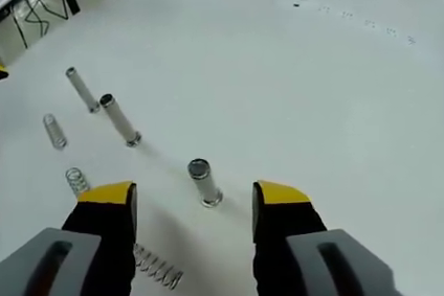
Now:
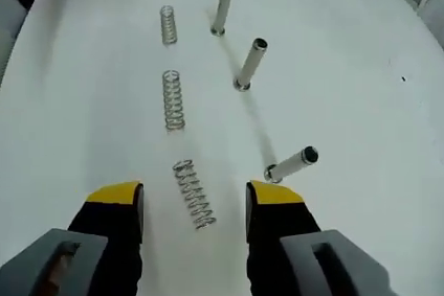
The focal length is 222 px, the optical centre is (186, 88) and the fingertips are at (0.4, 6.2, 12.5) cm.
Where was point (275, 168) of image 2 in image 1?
[200, 191]
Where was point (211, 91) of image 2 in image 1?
[110, 163]
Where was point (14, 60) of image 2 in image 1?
out of view
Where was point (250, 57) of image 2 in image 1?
[110, 116]
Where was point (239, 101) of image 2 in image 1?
[138, 155]
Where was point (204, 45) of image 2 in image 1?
[89, 127]
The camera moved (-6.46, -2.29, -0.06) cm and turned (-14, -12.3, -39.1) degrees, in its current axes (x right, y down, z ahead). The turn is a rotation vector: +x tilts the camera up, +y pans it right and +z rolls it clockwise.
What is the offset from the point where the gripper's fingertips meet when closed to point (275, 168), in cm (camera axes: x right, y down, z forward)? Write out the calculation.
Match in image 1: (200, 191)
Lens distortion: too large to triangulate
Depth ≈ 15.2 cm
Right of the camera ≈ 6.8 cm
Down from the camera ≈ 6.2 cm
From the fingertips = (right, down, depth) − fingertips = (6.8, 6.2, 15.2) − (0.4, 6.2, 12.5) = (6.4, 0.0, 2.7) cm
Between the fingers? no
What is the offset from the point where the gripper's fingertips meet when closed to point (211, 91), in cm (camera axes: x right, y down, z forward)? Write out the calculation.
Match in image 1: (110, 163)
Lens distortion: too large to triangulate
Depth ≈ 20.4 cm
Right of the camera = (x − centre x) × depth ÷ focal length = (211 − 186) × 20.4 ÷ 222 = 2.3 cm
Down from the camera = (y − centre y) × depth ÷ focal length = (91 − 88) × 20.4 ÷ 222 = 0.3 cm
From the fingertips = (right, down, depth) − fingertips = (2.3, 0.3, 20.4) − (0.4, 6.2, 12.5) = (1.9, -5.9, 7.9) cm
Between the fingers? no
